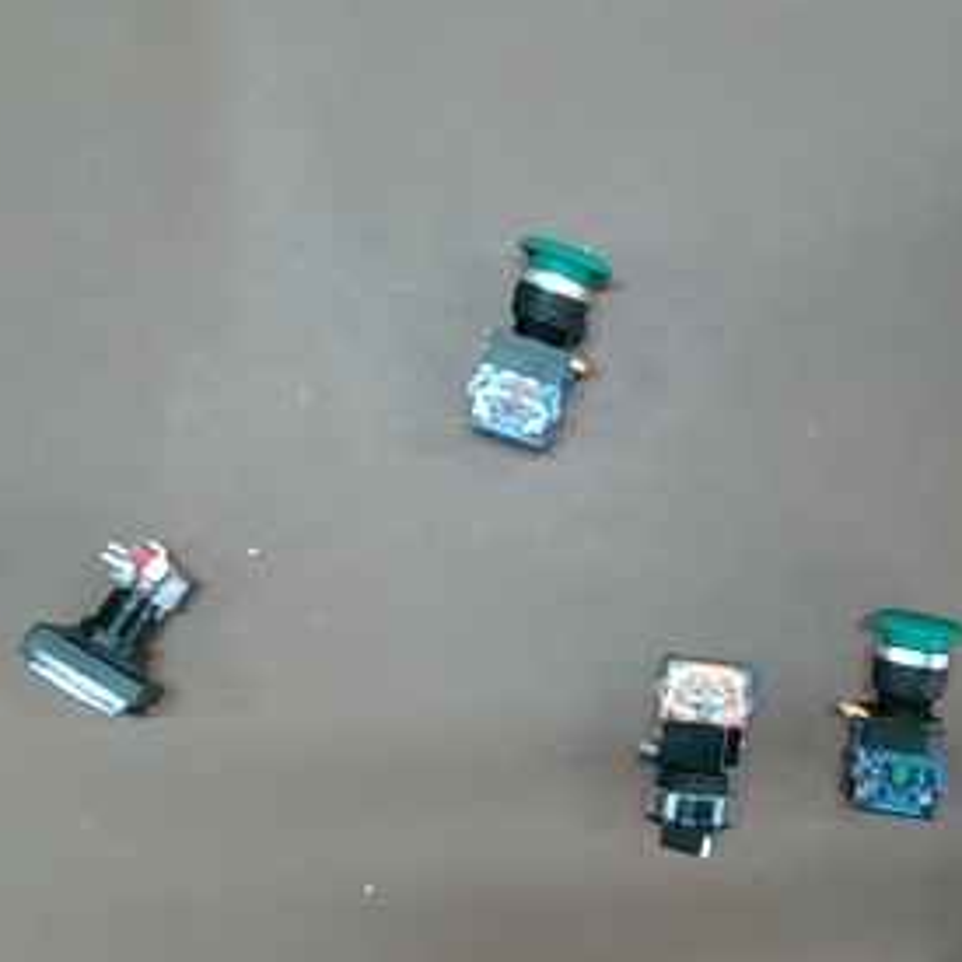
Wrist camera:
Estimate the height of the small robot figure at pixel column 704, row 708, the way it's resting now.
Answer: 2.4 cm
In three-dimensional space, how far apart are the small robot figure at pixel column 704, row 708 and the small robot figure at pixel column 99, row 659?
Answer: 23.4 cm
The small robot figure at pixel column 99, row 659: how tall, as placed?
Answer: 3.1 cm
